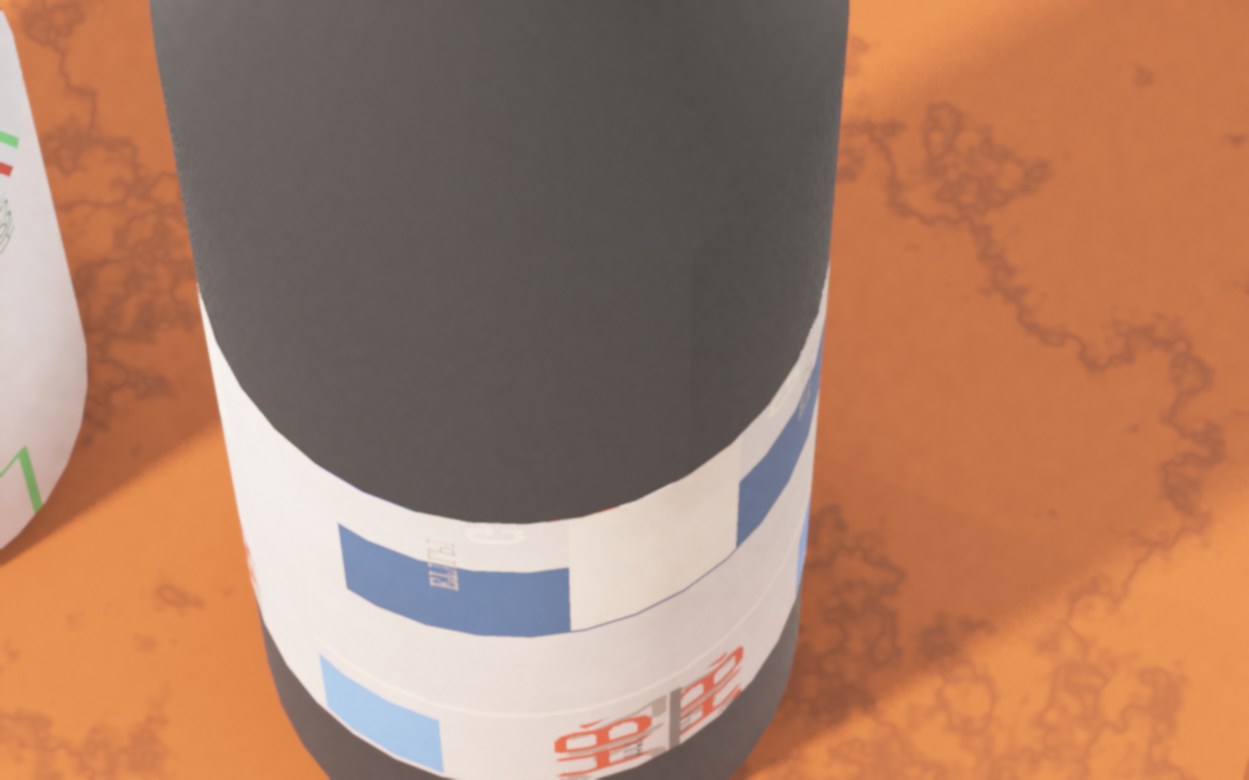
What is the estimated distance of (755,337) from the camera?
2.393 ft

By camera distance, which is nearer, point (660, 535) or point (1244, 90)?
point (660, 535)

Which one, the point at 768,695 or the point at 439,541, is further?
the point at 768,695

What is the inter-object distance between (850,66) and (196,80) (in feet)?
0.918

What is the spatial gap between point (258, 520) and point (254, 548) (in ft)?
0.075

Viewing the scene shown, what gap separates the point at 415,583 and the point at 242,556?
0.459 ft

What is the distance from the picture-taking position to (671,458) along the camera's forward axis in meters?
0.745

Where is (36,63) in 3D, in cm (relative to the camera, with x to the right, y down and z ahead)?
(-10.0, -5.6, 94.9)

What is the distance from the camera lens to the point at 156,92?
94.7 centimetres

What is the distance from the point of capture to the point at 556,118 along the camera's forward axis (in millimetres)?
663

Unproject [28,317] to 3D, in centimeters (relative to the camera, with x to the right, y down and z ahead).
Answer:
(-9.2, -1.1, 85.7)

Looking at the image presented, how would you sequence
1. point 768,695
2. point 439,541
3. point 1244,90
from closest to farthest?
point 439,541
point 768,695
point 1244,90

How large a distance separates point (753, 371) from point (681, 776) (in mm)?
152

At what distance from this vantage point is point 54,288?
872mm

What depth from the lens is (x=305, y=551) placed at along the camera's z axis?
0.796 metres

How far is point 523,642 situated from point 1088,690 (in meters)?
0.143

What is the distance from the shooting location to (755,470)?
2.549ft

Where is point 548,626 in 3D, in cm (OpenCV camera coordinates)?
(-1.1, 3.4, 79.1)

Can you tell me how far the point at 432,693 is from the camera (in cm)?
82.3

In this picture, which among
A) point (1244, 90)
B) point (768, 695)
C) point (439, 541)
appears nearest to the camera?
point (439, 541)

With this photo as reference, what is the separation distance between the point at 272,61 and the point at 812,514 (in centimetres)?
26.5

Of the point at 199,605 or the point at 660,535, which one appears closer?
the point at 660,535

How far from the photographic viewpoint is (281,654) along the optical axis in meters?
0.869
